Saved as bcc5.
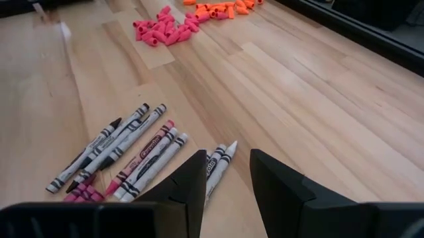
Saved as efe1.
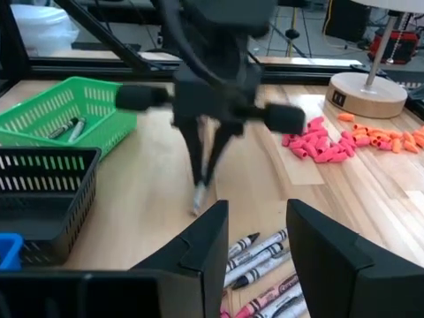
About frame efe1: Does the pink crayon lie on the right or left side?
right
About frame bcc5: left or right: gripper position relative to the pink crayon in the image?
right
